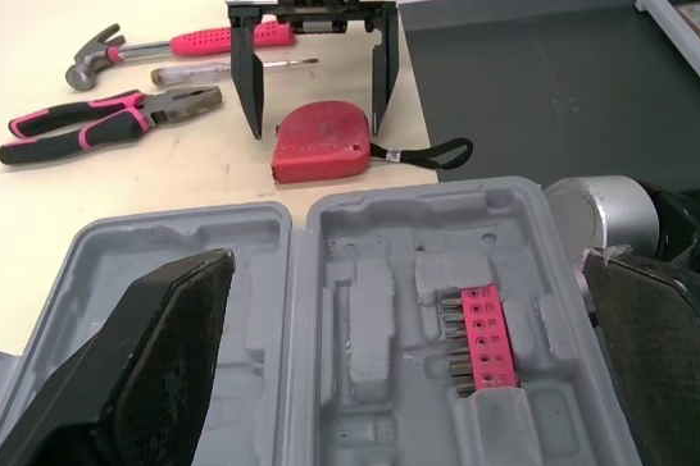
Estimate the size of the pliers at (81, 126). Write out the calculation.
Actual size ≈ 14.9 cm
Opposite edges: (3, 145), (220, 93)
Apparent size = sqrt((220 - 3)^2 + (145 - 93)^2) = 223 px
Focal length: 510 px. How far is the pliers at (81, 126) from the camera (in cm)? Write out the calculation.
Depth = focal length * actual size / apparent size = 510 * 14.9 / 223 = 34.1 cm
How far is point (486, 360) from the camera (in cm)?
20.0
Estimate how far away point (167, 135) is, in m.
0.350
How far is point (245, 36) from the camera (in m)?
0.285
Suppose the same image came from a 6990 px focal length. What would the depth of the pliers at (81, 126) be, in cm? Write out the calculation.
Depth = focal length * actual size / apparent size = 6990 * 14.9 / 223 = 467.0 cm
